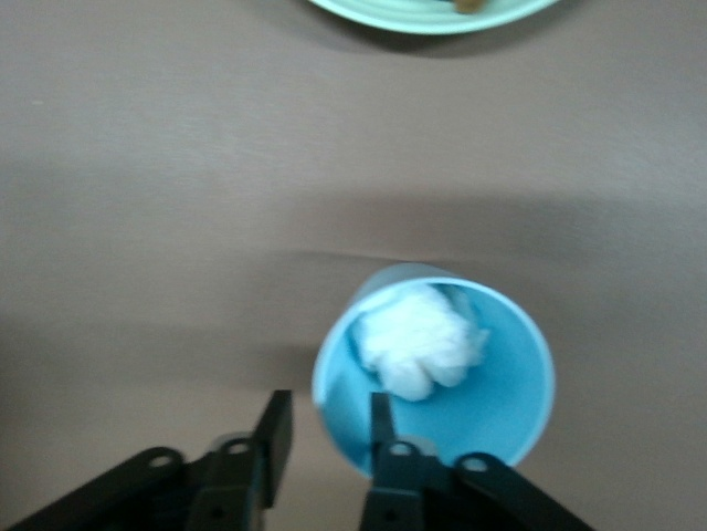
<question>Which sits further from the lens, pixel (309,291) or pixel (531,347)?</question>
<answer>pixel (309,291)</answer>
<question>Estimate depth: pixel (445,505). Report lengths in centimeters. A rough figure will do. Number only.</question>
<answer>11</answer>
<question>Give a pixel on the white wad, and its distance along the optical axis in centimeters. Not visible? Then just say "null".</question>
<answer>(425,337), 18 cm</answer>
